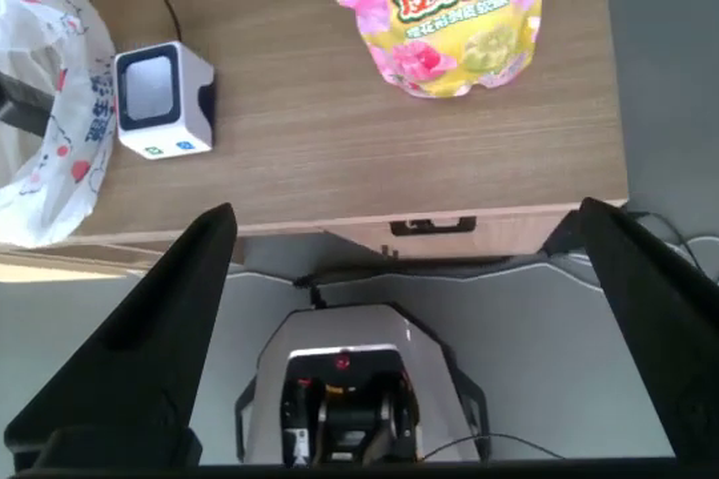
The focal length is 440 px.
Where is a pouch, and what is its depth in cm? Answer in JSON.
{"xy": [458, 39], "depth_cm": 37.5}
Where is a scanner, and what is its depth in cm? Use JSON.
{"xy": [159, 99], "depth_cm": 49.1}
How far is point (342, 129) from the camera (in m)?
0.493
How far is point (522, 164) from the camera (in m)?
0.440
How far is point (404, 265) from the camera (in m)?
1.208
